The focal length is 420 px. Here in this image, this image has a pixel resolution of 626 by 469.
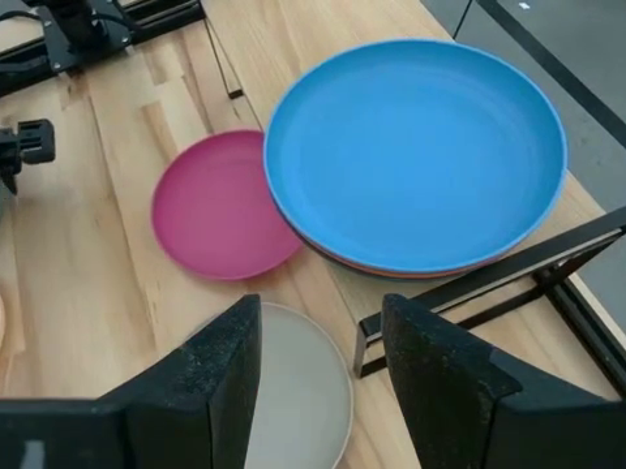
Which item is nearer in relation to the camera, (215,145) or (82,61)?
(215,145)

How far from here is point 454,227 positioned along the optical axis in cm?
29.3

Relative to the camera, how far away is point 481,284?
0.274m

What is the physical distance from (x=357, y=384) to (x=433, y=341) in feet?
1.210

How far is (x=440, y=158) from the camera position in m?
0.321

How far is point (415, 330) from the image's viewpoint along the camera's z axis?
0.086 meters

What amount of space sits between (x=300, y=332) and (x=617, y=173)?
62.26 inches

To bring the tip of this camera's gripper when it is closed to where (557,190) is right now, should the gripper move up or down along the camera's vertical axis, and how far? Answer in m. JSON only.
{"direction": "up", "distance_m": 0.047}

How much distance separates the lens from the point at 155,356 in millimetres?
439

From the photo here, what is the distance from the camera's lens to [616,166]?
1.562 metres

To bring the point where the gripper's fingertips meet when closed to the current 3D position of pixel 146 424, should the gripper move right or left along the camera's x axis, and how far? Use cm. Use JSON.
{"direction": "left", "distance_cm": 1.8}

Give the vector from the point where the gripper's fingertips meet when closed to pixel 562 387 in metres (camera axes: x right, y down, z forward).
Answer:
(0.033, 0.004, -0.047)

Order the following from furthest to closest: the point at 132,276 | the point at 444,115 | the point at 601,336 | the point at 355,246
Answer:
the point at 132,276 > the point at 601,336 > the point at 444,115 > the point at 355,246

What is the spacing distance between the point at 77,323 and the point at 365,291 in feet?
1.136

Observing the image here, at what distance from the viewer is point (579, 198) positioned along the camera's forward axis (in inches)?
12.72

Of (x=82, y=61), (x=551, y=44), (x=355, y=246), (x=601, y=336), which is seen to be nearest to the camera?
(x=355, y=246)

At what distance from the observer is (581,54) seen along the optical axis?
181.6cm

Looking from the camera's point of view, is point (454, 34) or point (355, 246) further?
point (454, 34)

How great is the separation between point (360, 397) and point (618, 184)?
5.073ft

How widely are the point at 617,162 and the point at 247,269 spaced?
1630 mm

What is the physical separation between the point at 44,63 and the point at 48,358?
0.454 meters

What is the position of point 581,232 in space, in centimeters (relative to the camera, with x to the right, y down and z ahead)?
(17.3, -0.1, 28.2)

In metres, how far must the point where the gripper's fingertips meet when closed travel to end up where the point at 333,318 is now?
0.350

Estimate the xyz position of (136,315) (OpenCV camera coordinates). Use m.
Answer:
(-0.198, 0.091, 0.459)

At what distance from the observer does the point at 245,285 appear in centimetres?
47.0

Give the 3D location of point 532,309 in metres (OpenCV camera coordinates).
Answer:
(0.224, 0.077, 0.444)
